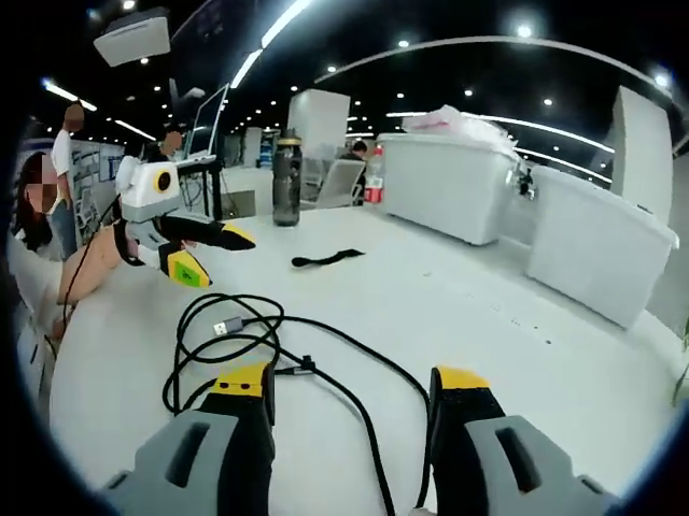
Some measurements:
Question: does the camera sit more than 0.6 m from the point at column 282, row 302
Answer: No

